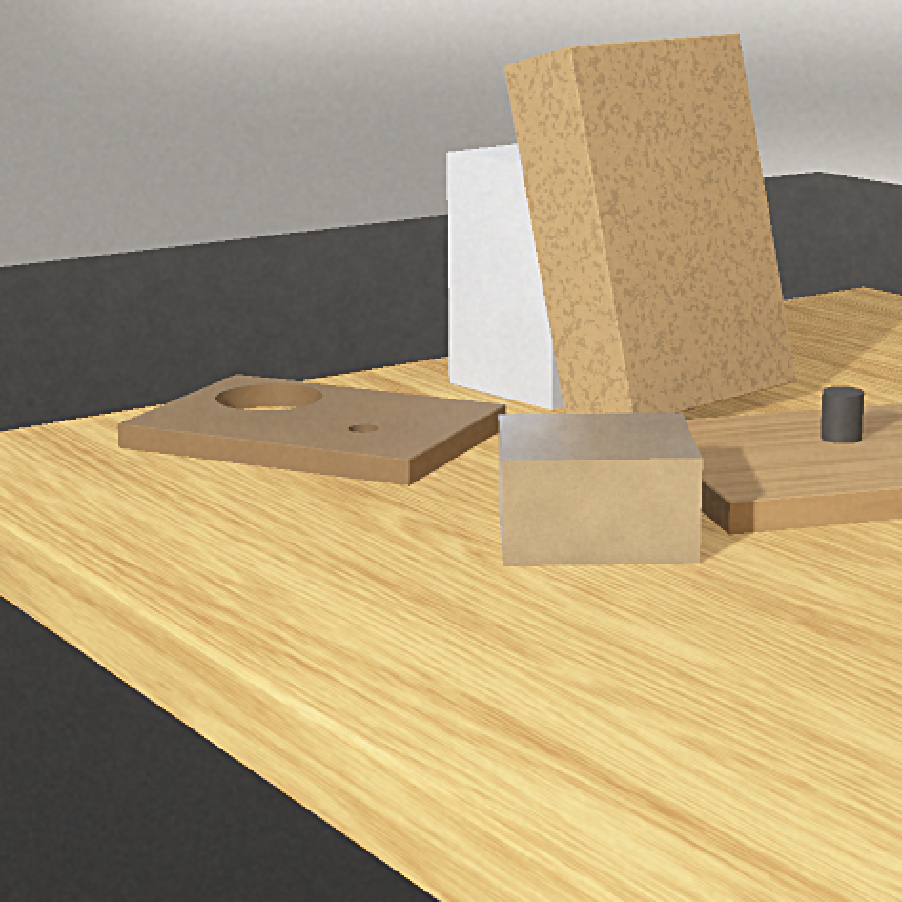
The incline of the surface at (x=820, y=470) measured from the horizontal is 0 degrees.
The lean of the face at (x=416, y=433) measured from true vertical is 90 degrees.
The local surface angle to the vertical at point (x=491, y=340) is 0 degrees.
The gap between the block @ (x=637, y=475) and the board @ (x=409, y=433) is 0.044 m.
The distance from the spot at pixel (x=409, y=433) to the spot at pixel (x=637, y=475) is 0.142 m.
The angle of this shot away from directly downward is 74 degrees.
